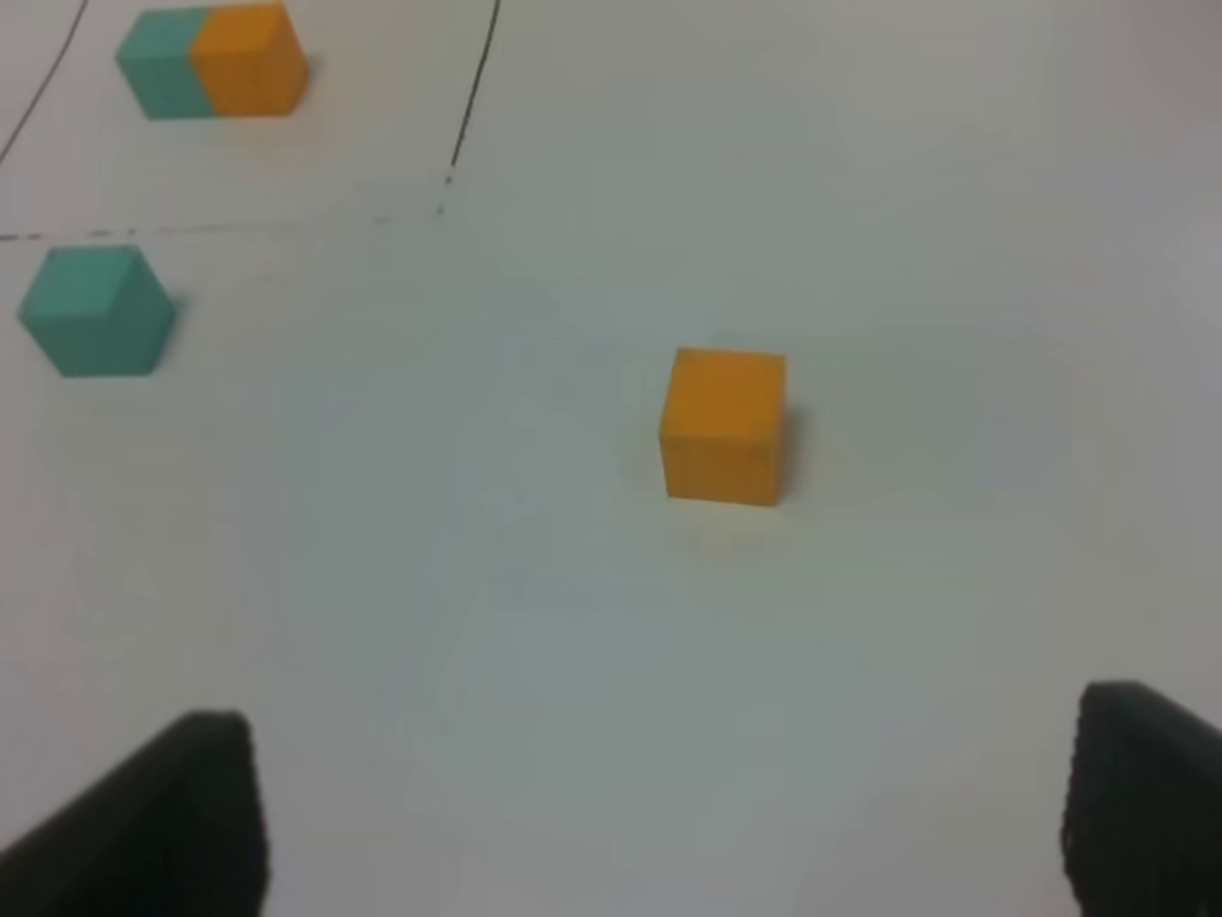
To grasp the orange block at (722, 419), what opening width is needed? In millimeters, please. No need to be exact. approx. 41 mm
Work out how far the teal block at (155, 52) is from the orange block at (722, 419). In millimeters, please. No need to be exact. approx. 366 mm
